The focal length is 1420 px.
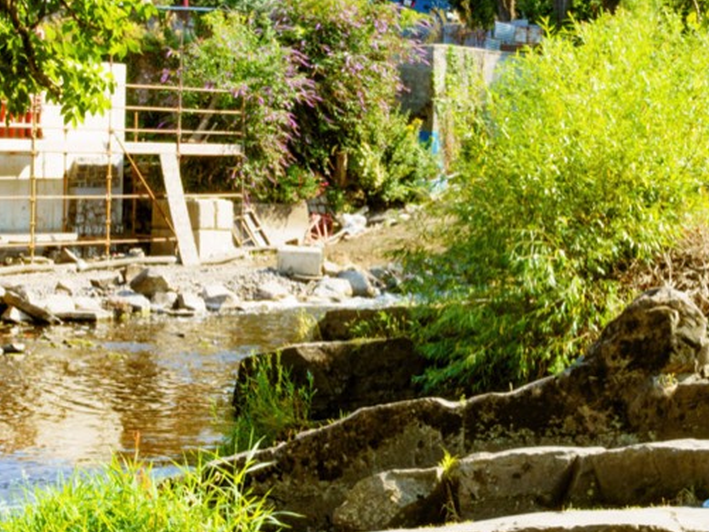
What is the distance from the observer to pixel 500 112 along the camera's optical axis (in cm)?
1162

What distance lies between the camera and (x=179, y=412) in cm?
1447

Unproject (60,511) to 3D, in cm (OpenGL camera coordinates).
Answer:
(-137, -115, -670)

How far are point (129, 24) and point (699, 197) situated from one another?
4.57 m

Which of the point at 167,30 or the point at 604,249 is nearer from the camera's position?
the point at 604,249

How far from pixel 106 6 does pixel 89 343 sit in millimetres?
11067

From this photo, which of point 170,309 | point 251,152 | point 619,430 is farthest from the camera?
point 251,152

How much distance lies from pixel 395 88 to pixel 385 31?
4.06 feet

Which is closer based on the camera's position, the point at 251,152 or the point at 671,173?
the point at 671,173

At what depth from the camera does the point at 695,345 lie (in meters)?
7.64

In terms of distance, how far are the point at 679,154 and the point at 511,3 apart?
32074 mm

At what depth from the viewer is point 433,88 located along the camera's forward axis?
31795 mm

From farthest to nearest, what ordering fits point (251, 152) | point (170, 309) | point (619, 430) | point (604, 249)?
point (251, 152) > point (170, 309) > point (604, 249) > point (619, 430)

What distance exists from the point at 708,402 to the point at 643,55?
520cm

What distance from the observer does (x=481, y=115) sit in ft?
39.8

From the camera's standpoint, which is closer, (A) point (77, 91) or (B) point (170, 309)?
(A) point (77, 91)

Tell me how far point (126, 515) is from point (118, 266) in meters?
19.3

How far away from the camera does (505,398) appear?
8087 millimetres

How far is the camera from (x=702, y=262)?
979cm

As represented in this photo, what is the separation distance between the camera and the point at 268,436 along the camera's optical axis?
1072cm

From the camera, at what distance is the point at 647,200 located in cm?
1063

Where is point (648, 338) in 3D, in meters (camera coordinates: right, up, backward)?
(1.60, -0.40, -7.64)

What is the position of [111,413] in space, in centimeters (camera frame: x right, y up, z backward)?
(-246, -150, -1448)
